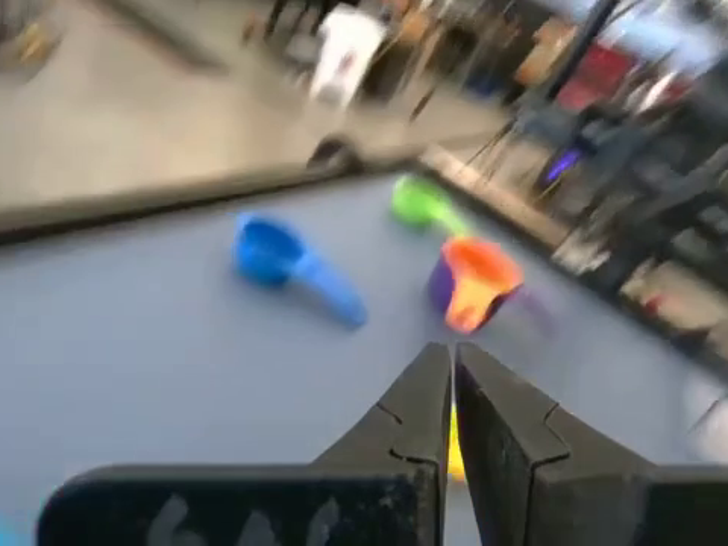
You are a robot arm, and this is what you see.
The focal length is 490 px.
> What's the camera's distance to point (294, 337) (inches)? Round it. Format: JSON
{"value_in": 15}
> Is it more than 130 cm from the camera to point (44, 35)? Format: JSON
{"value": true}
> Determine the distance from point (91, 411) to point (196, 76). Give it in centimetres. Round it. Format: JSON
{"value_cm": 347}
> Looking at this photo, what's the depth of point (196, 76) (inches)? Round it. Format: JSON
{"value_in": 131}
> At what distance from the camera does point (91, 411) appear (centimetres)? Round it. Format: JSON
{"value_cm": 28}
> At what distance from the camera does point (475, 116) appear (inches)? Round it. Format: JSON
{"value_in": 212}
